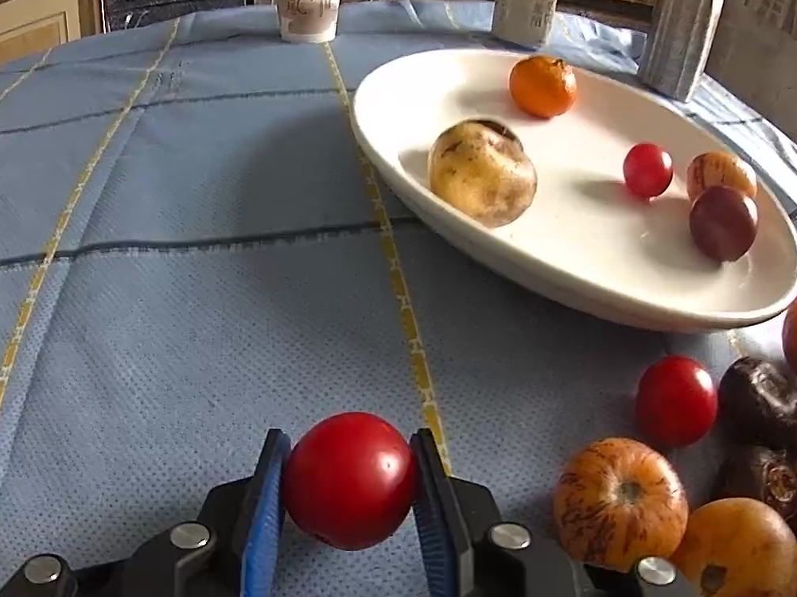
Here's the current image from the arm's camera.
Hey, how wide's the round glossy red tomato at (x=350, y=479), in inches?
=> ~1.2 in
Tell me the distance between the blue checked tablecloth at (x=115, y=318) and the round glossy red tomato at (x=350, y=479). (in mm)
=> ~122 mm
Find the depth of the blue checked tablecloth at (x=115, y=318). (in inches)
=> ~6.9 in
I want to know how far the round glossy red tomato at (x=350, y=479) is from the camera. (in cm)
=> ~10.0 cm
